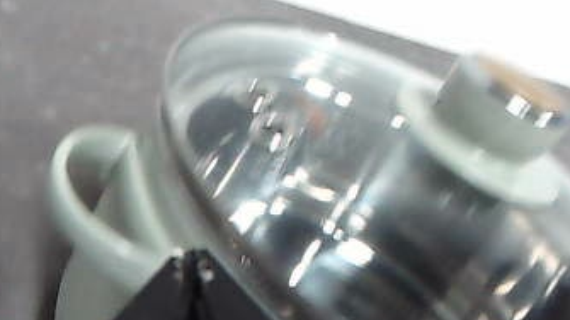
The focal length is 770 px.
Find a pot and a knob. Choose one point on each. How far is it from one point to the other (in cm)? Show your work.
Pot: at (91, 300), depth ~ 29.4 cm
Knob: at (494, 118), depth ~ 27.3 cm
Gap in the image plane ~ 16.0 cm
Depth gap = 29.4 - 27.3 = 2.1 cm
Straight-line distance = sqrt(gap in the image plane**2 + depth gap**2) = sqrt(16.0**2 + 2.1**2) = 16.1 cm
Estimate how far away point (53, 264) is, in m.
0.397
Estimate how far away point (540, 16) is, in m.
1.011
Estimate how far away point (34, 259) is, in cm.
39.4
